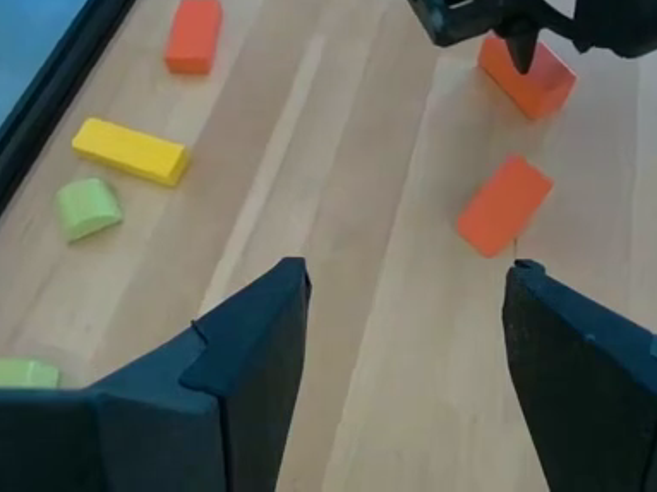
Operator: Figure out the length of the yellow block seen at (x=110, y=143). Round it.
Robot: 3 inches or so.
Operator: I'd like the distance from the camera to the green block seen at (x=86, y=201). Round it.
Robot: I'd estimate 13 inches.
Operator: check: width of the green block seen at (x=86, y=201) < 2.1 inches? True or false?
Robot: True.
